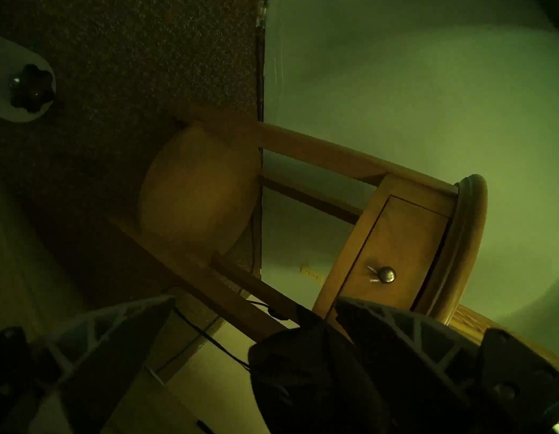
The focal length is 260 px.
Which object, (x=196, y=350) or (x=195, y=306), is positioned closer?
(x=195, y=306)

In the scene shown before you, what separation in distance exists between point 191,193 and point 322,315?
41.5cm

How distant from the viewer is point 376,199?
33.9 centimetres

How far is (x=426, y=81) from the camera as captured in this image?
57.0cm

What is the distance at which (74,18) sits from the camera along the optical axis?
0.337 m

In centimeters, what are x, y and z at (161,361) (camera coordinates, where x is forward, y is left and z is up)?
(94.0, 47.2, -58.4)

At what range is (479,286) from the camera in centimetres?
72.4

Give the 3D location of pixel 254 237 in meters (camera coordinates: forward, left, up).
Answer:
(1.196, 0.108, -0.093)

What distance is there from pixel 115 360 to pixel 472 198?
37.9 cm

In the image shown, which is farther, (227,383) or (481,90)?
(227,383)

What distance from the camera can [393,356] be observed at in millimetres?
77

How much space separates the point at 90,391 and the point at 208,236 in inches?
25.88

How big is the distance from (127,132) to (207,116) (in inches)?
7.02

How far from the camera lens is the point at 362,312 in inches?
3.76

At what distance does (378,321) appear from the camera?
0.086 m

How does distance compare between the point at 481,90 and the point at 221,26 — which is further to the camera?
the point at 221,26

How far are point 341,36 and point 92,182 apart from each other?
2.225 ft

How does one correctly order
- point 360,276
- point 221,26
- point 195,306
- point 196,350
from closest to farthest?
point 360,276
point 221,26
point 195,306
point 196,350

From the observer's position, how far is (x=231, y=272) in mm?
735

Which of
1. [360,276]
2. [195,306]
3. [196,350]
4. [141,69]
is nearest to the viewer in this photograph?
[360,276]

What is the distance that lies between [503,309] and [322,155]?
77.3cm

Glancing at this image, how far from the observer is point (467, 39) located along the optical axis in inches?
18.50

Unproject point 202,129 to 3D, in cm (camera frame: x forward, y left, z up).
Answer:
(54.5, 16.4, 19.1)
